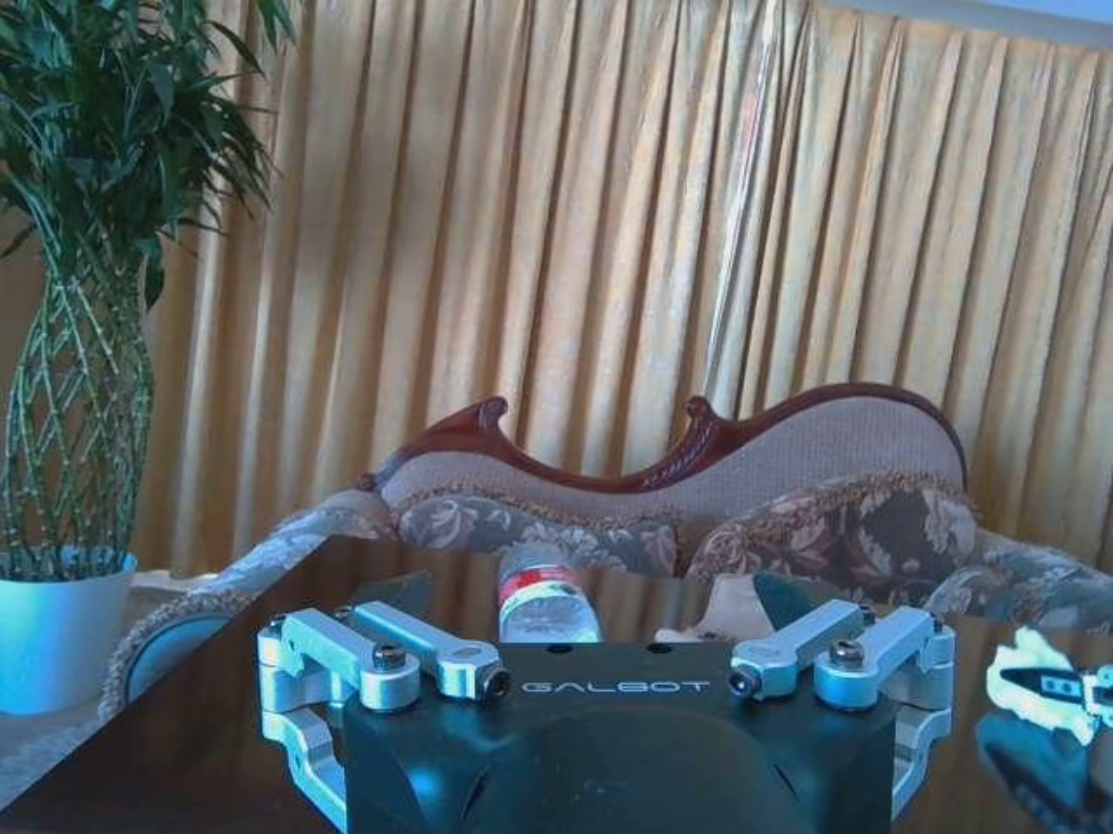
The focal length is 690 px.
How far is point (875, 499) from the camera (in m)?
1.66
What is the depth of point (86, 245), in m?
1.62
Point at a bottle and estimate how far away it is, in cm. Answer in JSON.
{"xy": [543, 603], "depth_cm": 47.2}
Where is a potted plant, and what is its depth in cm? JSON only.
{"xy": [126, 134], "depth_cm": 155.7}
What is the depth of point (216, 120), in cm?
167.1
